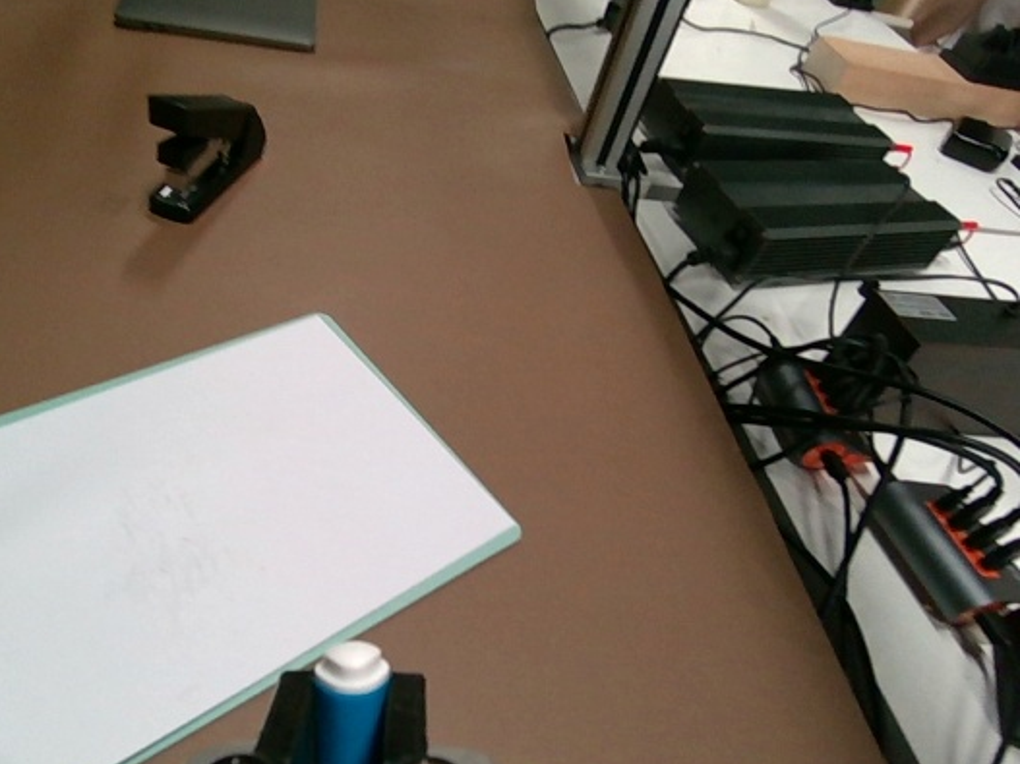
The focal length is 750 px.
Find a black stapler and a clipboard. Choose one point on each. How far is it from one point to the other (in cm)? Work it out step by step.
Black stapler: at (217, 138), depth ~ 58.6 cm
Clipboard: at (97, 563), depth ~ 38.0 cm
Gap across the image ~ 30.4 cm
Depth gap = 58.6 - 38.0 = 20.6 cm
Total distance = sqrt(gap across the image**2 + depth gap**2) = sqrt(30.4**2 + 20.6**2) = 36.7 cm
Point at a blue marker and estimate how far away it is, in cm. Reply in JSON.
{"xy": [351, 677], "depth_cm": 14.5}
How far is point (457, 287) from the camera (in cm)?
59.1
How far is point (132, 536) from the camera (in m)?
0.394
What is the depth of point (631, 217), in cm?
71.7
